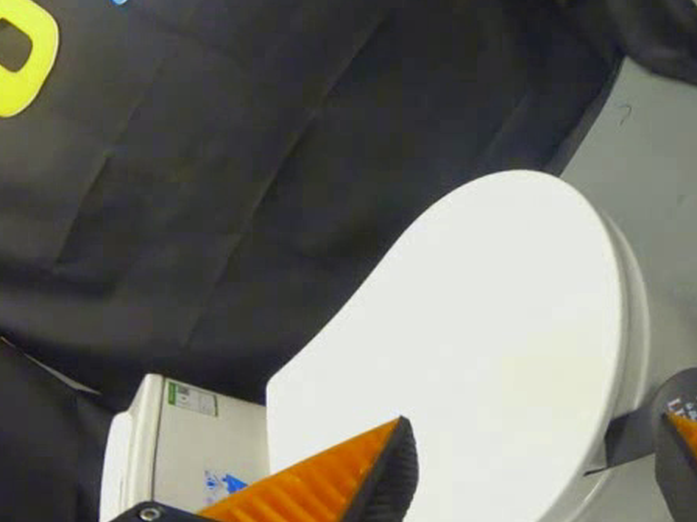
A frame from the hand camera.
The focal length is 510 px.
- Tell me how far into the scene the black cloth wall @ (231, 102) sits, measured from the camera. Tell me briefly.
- About 41.0 inches.
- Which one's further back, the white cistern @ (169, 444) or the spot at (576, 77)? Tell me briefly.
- the spot at (576, 77)
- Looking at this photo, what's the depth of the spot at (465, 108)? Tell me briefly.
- Somewhere near 41.8 inches.
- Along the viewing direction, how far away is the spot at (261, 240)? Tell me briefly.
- Around 45.1 inches.
